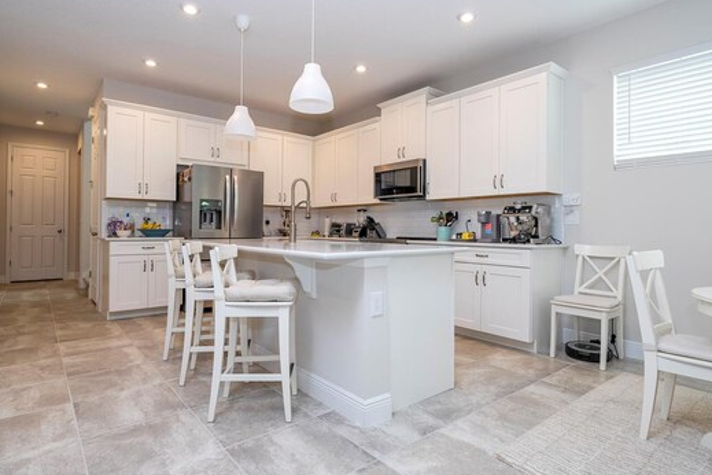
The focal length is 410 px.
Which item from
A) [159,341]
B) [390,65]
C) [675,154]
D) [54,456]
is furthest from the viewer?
[390,65]

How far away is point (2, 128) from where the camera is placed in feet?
23.1

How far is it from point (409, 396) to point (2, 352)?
3.24 meters

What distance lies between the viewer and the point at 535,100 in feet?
11.8

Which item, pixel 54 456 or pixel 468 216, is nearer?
pixel 54 456

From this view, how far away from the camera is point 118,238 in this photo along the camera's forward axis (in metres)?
4.51

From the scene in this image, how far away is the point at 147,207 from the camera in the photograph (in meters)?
5.18

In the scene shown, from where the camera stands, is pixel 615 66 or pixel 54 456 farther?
pixel 615 66

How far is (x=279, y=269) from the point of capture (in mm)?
2870

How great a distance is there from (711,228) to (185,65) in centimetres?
486

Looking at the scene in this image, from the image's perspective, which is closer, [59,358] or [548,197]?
[59,358]

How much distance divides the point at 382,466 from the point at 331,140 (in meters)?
4.81

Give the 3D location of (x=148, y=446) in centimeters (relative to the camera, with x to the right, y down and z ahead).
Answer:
(-95, 96, 191)

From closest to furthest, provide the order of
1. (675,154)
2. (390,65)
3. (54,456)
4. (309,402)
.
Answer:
(54,456) → (309,402) → (675,154) → (390,65)

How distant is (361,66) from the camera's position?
4.37m

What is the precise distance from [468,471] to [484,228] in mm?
2665

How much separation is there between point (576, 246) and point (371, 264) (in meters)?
2.23

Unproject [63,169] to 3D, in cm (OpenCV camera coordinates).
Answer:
(-550, -129, 761)

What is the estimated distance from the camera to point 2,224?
709cm

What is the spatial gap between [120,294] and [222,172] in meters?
1.80

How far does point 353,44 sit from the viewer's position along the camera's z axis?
384cm

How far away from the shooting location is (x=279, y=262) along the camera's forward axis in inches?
112

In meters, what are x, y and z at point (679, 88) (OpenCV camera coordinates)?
(2.43, -1.12, 3.10)
